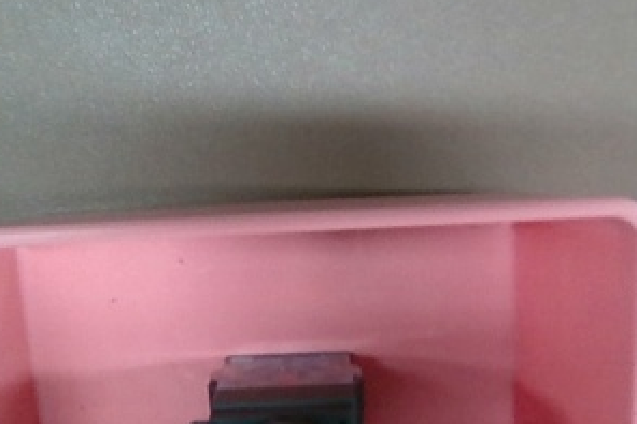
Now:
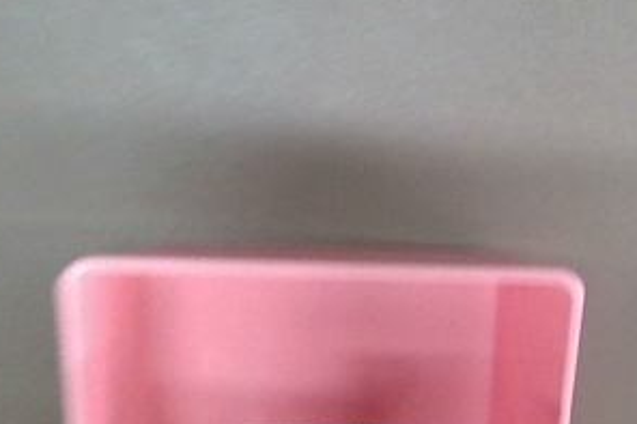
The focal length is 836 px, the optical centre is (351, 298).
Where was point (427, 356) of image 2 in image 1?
[420, 339]
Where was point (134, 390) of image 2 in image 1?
[11, 420]
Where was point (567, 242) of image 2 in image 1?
[601, 165]
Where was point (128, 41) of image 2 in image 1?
out of view
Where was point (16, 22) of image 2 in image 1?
out of view
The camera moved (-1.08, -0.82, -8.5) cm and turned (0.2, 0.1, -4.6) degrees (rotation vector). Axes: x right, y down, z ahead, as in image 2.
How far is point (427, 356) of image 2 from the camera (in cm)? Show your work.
Match in image 1: (420, 339)
Lens distortion: small
Corrected for the turn = (420, 339) rotated by (-0.2, -0.1, 4.6) degrees = (415, 347)
Shift in x = 415 − 427 = -12 px
Pixels from centre = 415 − 351 = 64 px
Depth = (focal length × move right − pixels from centre × move ahead) / shift = (836 × (-1.08) − 64 × (-8.5)) / (-12) = (-902.88 − (-544)) / (-12) = -358.88 / (-12) = 29.9 cm
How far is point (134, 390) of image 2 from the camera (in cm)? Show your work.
Match in image 1: (11, 420)
Lens distortion: small
Corrected for the turn = (11, 420) rotated by (-0.2, -0.1, 4.6) degrees = (0, 395)
Shift in x = 0 − 134 = -134 px
Pixels from centre = 0 − 351 = -351 px
Depth = (focal length × move right − pixels from centre × move ahead) / shift = (836 × (-1.08) − (-351) × (-8.5)) / (-134) = (-902.88 − 2983.5) / (-134) = -3886.38 / (-134) = 29.0 cm
